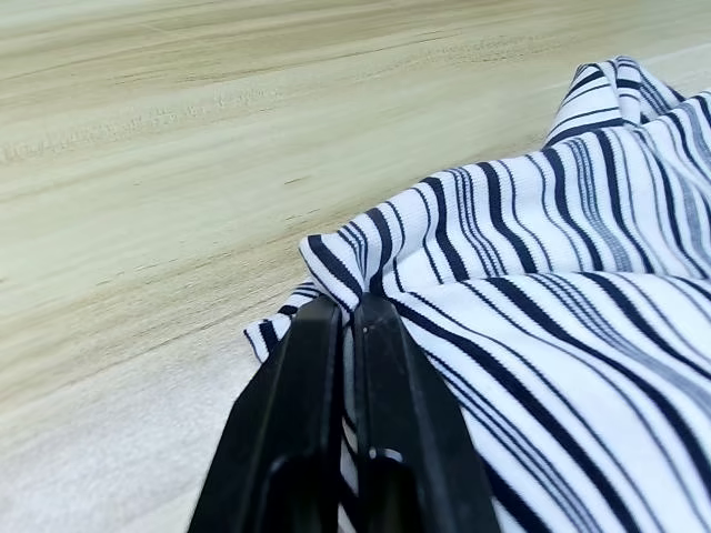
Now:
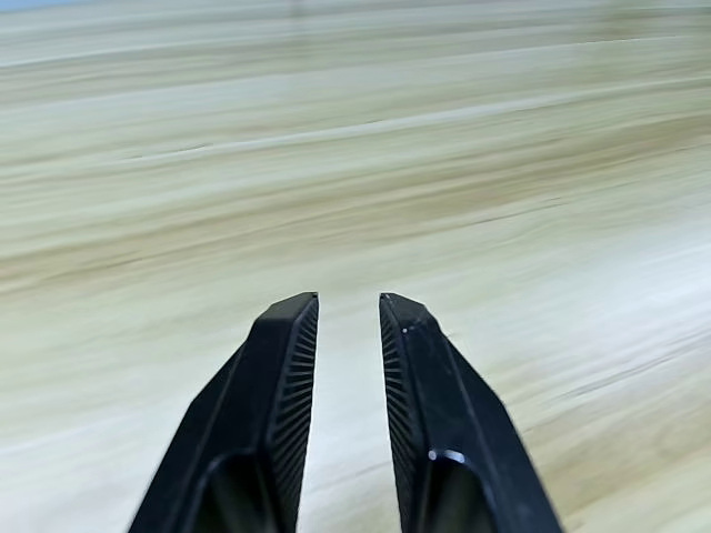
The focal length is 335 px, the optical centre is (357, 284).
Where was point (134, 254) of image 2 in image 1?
out of view
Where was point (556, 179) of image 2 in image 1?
[437, 11]
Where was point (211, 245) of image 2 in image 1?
out of view
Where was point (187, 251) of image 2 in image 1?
out of view
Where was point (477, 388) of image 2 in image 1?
on the gripper
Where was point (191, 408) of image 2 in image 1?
on the gripper
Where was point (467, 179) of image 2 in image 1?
[328, 9]
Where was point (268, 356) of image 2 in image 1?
on the gripper
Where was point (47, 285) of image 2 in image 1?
out of view
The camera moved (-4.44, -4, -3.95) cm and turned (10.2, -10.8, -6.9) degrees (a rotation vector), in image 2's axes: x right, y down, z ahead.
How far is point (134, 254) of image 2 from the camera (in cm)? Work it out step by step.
Match in image 1: out of view, so can't triangulate
Estimated depth: about 20.2 cm
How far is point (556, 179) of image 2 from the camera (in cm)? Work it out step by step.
Match in image 1: (437, 11)
Lens distortion: small
Corrected for the turn = (437, 11) rotated by (-10.2, 10.8, 6.9) degrees = (522, 98)
Disparity in y = 98 - 179 = -81 px
Pixels from centre = 98 - 284 = -186 px
Depth = (focal length * move down - pixels from centre * move ahead) / disparity = (335 * (-4) - (-186) * (-3.95)) / (-81) = (-1340 - 734.7) / (-81) = -2074.7 / (-81) = 25.6 cm
